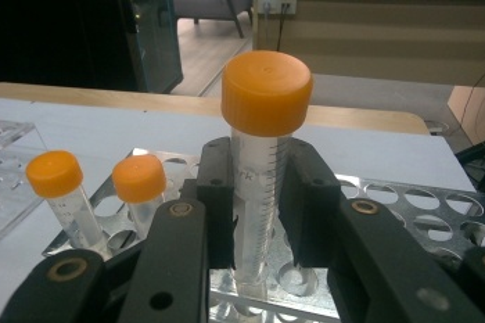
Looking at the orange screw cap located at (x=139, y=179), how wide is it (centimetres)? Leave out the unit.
1.9

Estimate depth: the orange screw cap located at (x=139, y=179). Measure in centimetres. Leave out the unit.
12.0

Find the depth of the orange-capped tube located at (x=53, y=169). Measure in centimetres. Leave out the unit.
12.8

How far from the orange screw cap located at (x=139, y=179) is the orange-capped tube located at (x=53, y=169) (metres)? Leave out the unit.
0.041

